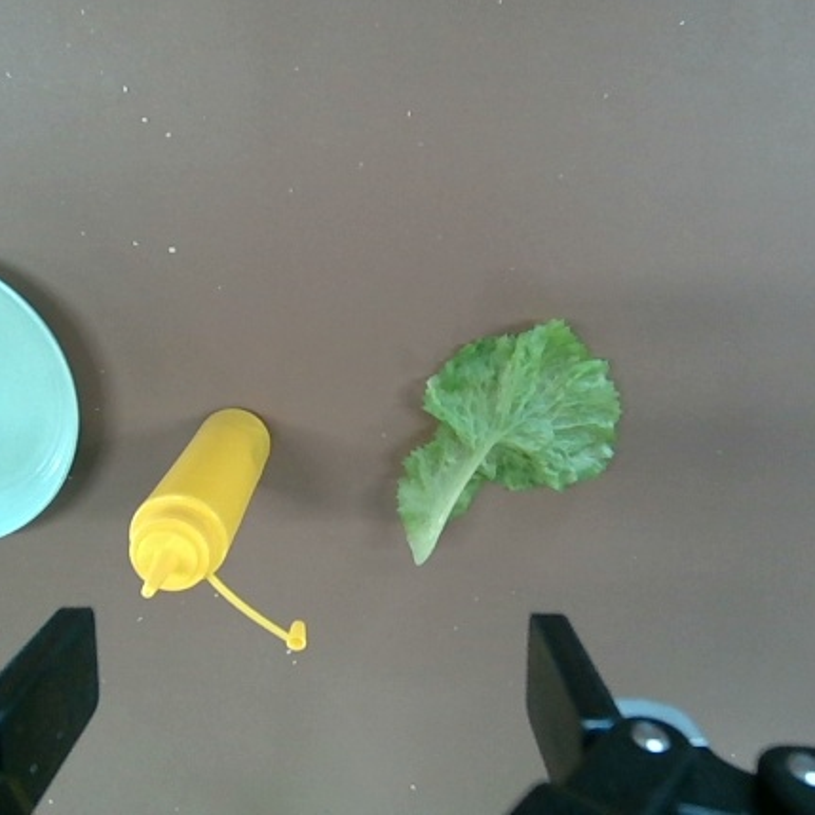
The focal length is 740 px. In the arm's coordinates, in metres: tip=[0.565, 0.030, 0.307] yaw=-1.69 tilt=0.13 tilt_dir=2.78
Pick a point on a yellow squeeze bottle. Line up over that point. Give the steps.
Yellow squeeze bottle: at (187, 521)
Spot straight below the gripper: (360, 338)
Offset right in the picture: about -0.075 m
Offset up in the picture: about -0.052 m
Picture right, in the arm's axes = (cos(yaw), sin(yaw)) = (cos(-1.69), sin(-1.69)) = (-0.119, -0.993)
Picture up, in the arm's axes = (-sin(yaw), cos(yaw)) = (0.993, -0.119)
Move = offset right * picture right + offset up * picture up = -0.075 * (-0.119, -0.993) + (-0.052) * (0.993, -0.119) = (-0.043, 0.081) m
Target = tip + move = (0.565, 0.030) + (-0.043, 0.081) = (0.522, 0.111) m
Length of the move = sqrt((-0.043)^2 + 0.081^2) = 0.092 m
Lined up before moving (within 0.02 m)? 0.092 >= 0.02, so no
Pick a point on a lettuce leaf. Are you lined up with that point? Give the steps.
Lettuce leaf: at (525, 405)
Spot straight below the gripper: (360, 338)
Offset right in the picture: about 0.102 m
Offset up in the picture: about -0.040 m
Picture right, in the arm's axes = (cos(yaw), sin(yaw)) = (cos(-1.69), sin(-1.69)) = (-0.119, -0.993)
Picture up, in the arm's axes = (-sin(yaw), cos(yaw)) = (0.993, -0.119)
Move = offset right * picture right + offset up * picture up = 0.102 * (-0.119, -0.993) + (-0.040) * (0.993, -0.119) = (-0.052, -0.097) m
Target = tip + move = (0.565, 0.030) + (-0.052, -0.097) = (0.513, -0.067) m
Length of the move = sqrt((-0.052)^2 + (-0.097)^2) = 0.110 m
Lined up (within 0.02 m)? 0.110 >= 0.02, so no
